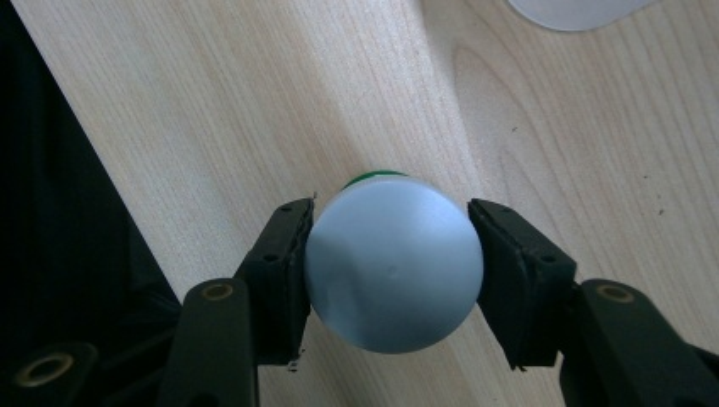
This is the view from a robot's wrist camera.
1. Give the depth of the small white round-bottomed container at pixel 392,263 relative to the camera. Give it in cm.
7.8 centimeters
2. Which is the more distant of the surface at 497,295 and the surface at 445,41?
The surface at 445,41
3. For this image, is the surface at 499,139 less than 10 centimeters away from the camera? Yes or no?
No
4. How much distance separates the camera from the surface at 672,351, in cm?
5.3 centimeters
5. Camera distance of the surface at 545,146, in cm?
12.9 centimeters
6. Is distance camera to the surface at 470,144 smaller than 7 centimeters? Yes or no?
No
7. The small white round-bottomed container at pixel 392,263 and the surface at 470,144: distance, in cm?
6.9 centimeters
